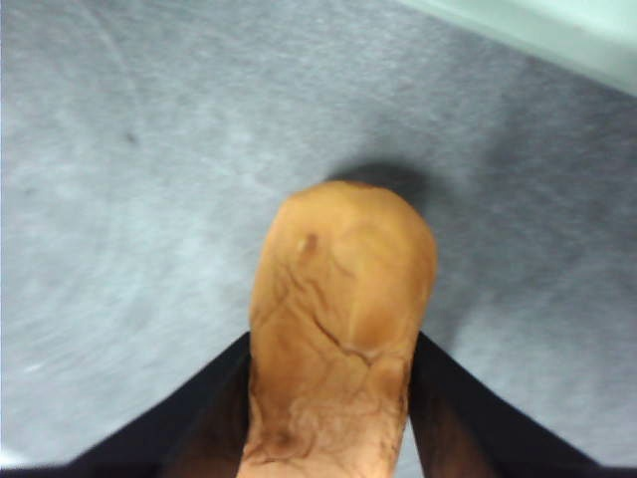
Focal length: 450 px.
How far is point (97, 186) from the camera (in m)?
0.16
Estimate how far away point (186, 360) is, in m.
0.16
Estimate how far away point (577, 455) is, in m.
0.07
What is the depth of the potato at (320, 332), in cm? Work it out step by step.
Physical size ≈ 3.9 cm
Edges: (250, 324), (415, 345)
Size in the image = √((415 − 250)² + (345 − 324)²) = 166 px
Depth = focal length × physical size / size in the image = 450 × 3.9 / 166 = 10.6 cm
